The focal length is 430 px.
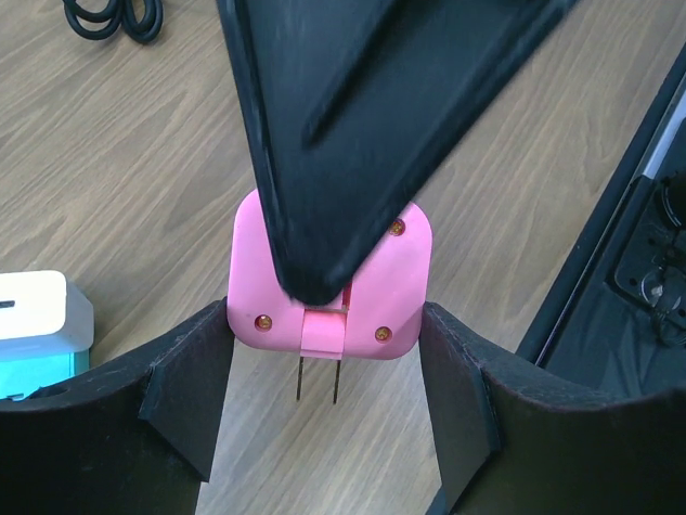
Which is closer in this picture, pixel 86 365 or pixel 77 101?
pixel 86 365

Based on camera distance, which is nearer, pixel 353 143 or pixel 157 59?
pixel 353 143

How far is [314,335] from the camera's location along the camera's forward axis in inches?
5.45

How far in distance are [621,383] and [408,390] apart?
0.151 m

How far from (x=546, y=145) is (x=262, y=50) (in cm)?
34.0

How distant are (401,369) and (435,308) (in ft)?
0.526

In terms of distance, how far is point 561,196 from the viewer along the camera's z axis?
33.8 centimetres

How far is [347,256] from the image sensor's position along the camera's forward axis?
0.079 meters

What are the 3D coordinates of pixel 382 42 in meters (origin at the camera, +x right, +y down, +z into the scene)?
(0.006, -0.032, 0.062)

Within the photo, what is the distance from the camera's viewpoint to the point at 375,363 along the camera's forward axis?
0.930 feet

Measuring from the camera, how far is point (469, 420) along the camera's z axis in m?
0.089

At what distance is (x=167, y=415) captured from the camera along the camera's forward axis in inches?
3.54

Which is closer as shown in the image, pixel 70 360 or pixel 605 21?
pixel 70 360

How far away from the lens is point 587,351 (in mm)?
296

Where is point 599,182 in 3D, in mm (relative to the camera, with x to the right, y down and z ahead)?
(211, -62, 346)

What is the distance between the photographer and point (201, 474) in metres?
0.110

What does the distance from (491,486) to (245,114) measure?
0.272 feet

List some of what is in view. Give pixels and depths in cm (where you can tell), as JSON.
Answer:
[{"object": "black cable", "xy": [108, 13]}, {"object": "plug", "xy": [375, 290], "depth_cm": 13.8}]
